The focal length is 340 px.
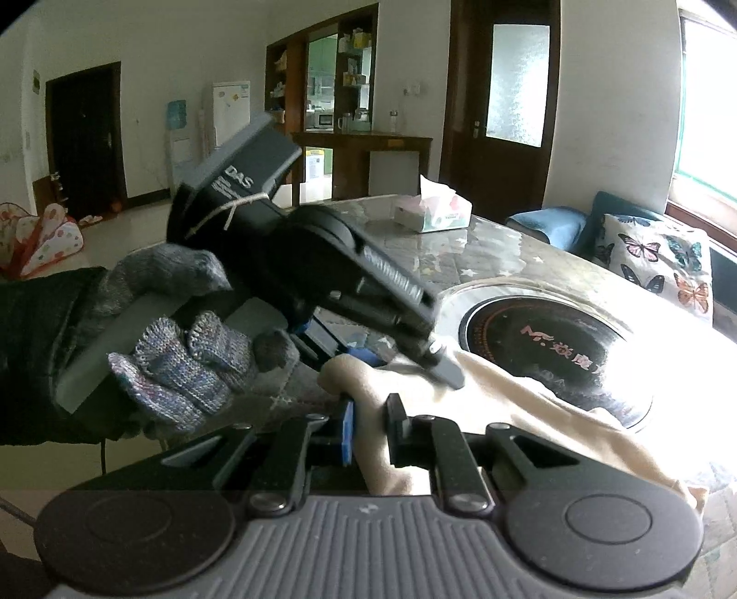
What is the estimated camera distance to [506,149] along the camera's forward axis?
2.105 m

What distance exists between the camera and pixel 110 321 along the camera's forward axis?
135mm

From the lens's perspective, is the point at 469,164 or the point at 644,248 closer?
the point at 644,248

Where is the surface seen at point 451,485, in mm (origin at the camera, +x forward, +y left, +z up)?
(61, -17, -33)

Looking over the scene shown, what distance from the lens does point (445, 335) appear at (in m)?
0.346

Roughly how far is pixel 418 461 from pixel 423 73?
2887 millimetres

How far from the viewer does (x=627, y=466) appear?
0.578 feet

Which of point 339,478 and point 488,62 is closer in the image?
point 339,478

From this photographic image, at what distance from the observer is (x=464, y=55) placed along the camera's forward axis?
1940mm

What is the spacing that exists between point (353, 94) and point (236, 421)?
358.5 centimetres

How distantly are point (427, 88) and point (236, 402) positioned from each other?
2750 millimetres

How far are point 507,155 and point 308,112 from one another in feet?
10.052

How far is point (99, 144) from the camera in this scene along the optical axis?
2.966 m

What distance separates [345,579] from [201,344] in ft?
0.407

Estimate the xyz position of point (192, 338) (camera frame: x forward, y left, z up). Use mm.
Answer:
(136, 77, -8)

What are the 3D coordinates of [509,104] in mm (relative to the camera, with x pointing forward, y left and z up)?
(2085, -1080, 1646)

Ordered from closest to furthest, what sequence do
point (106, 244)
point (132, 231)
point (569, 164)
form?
point (569, 164) → point (106, 244) → point (132, 231)

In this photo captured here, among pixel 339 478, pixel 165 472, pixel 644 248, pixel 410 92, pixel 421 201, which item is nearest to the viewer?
pixel 165 472

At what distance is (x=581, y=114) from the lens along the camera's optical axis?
1468 millimetres

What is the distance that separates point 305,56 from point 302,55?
0.038 m

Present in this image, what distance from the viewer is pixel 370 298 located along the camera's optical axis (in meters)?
0.169

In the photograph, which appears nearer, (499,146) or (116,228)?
(499,146)

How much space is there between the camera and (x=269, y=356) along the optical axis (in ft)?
0.528
